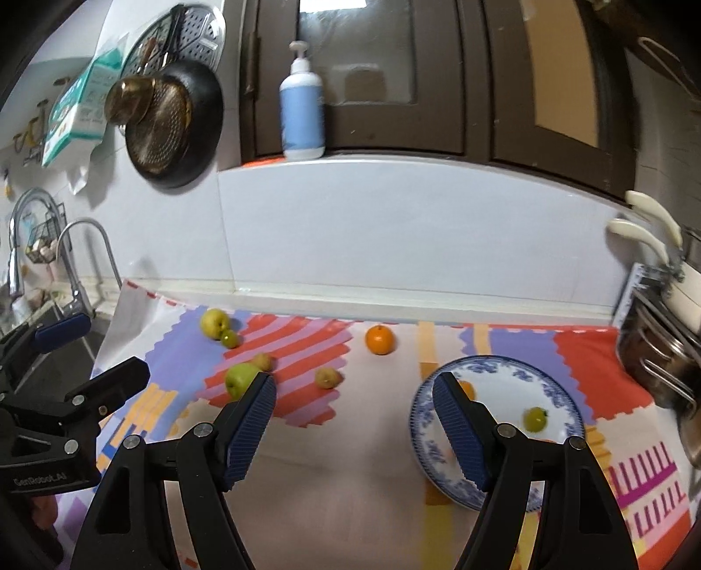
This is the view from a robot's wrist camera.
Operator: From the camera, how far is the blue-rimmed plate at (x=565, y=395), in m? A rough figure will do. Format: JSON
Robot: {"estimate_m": 0.25}
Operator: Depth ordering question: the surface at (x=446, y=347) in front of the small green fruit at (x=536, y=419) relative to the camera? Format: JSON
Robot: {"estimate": false}
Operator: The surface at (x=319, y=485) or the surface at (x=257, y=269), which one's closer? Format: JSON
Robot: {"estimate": "surface at (x=319, y=485)"}
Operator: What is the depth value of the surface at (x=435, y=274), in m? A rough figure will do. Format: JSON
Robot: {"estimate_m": 0.38}
